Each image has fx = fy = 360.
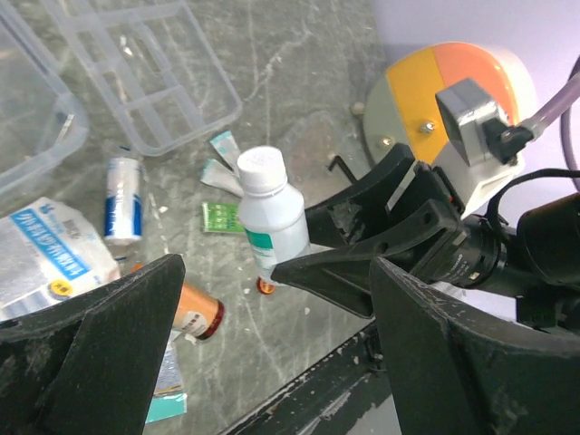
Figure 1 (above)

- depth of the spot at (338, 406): 50.7 cm
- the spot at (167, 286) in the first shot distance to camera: 13.6 cm
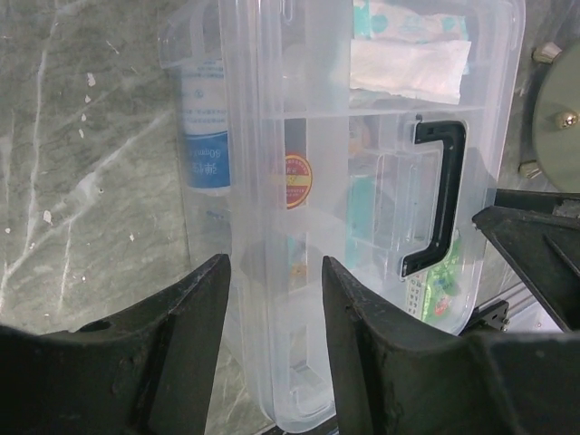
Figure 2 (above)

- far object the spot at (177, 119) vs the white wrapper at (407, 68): The spot at (177, 119)
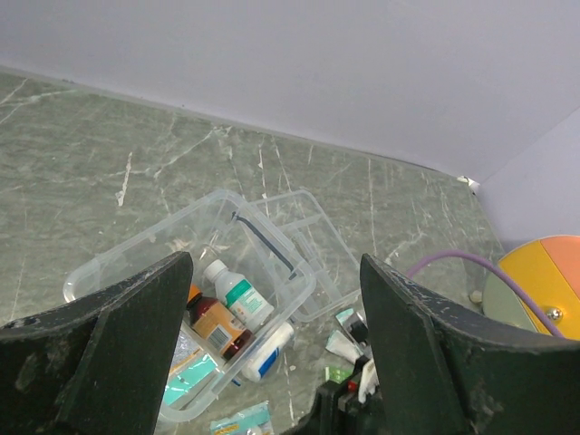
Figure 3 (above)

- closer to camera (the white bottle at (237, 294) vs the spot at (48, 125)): The white bottle at (237, 294)
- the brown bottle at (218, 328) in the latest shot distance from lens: 41.2 cm
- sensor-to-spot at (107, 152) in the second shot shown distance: 21.3 cm
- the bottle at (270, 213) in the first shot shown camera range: 21.9 cm
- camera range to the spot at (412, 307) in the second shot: 21.3 cm
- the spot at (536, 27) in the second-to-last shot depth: 44.0 cm
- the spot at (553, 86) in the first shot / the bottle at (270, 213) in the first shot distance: 68.4 cm
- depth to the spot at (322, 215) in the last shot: 65.0 cm
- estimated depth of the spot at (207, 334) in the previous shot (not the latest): 11.6 cm
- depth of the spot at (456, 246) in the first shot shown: 20.7 cm
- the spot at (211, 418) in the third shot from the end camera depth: 38.5 cm
